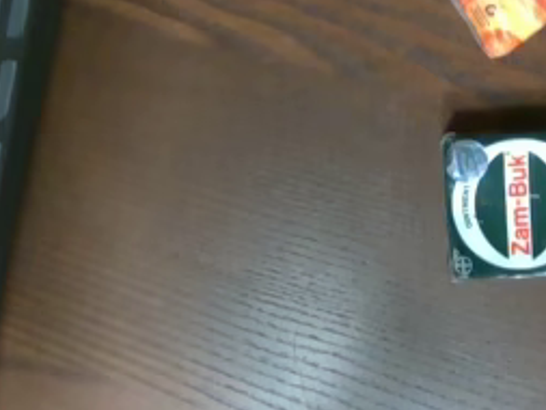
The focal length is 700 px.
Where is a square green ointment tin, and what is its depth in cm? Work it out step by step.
Pixel: (521, 178)
Endpoints: (517, 135), (524, 278)
Size in pixels = √((524 − 517)² + (278 − 135)²) = 143 px
Actual size ≈ 6.0 cm
Distance = focal length × actual size / size in pixels = 700 × 6.0 / 143 = 29.4 cm
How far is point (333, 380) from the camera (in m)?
0.347
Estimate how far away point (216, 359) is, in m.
0.356
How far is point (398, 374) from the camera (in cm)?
34.1
